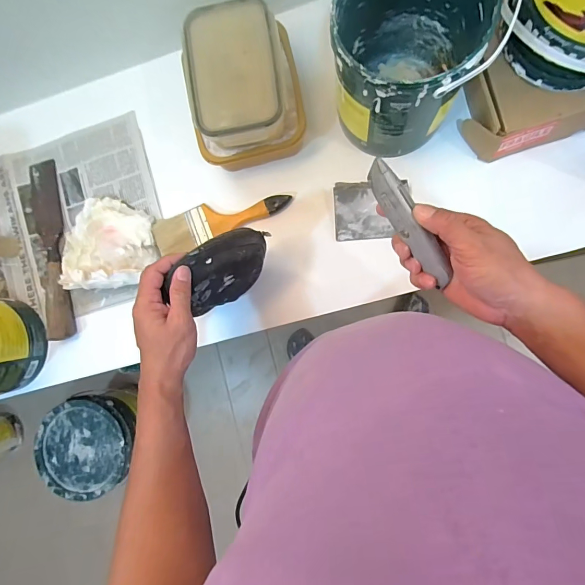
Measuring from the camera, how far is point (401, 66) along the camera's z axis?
1.876 ft

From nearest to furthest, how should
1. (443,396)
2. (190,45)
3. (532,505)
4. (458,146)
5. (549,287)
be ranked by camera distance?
(532,505) < (443,396) < (549,287) < (190,45) < (458,146)

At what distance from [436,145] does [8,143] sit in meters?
0.72

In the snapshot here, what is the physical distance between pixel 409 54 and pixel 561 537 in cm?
62.3

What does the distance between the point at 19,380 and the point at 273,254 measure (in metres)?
0.46

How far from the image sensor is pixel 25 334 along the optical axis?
599mm

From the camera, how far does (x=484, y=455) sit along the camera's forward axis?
0.20 m

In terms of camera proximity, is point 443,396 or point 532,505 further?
point 443,396

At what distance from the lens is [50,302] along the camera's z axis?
0.60 metres

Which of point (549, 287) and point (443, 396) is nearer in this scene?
point (443, 396)

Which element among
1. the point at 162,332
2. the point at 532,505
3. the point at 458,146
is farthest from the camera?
the point at 458,146

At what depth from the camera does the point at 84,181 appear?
0.64 m

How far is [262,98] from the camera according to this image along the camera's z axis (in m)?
0.48

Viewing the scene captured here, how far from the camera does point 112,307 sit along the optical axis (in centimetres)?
64.7

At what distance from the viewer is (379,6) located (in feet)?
1.61

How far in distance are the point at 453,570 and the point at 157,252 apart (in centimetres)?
55.6

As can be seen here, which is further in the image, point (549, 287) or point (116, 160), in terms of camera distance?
point (116, 160)

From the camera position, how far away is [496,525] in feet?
0.55

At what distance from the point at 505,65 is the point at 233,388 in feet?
3.98

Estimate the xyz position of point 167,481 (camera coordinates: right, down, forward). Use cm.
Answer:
(-12.8, 19.4, 38.6)

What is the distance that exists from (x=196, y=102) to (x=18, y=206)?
39.3 cm

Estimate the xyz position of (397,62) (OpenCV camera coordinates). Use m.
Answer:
(0.161, -0.353, 0.576)

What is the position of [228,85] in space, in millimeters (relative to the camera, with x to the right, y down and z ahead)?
(-85, -275, 498)
